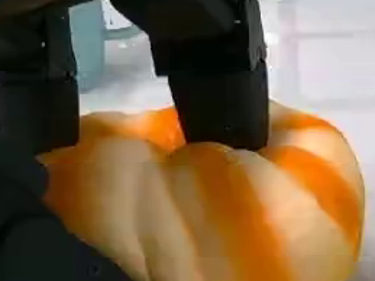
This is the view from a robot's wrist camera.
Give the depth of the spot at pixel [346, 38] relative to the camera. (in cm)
35.2 cm.
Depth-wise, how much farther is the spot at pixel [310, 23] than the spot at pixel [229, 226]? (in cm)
24.9 cm.
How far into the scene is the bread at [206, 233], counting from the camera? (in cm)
13.1 cm.
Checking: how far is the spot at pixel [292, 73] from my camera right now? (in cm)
31.9 cm.
